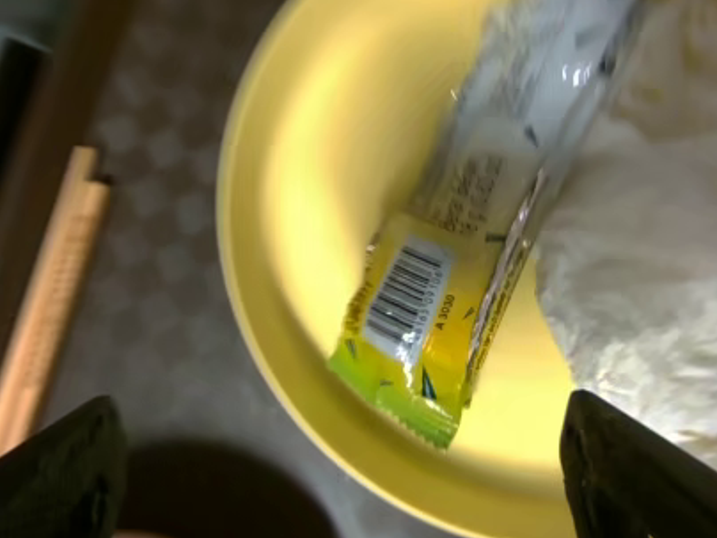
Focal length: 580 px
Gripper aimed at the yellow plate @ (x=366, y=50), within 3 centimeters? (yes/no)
no

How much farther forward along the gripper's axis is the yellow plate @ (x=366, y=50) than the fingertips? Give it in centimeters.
about 11.5 centimeters

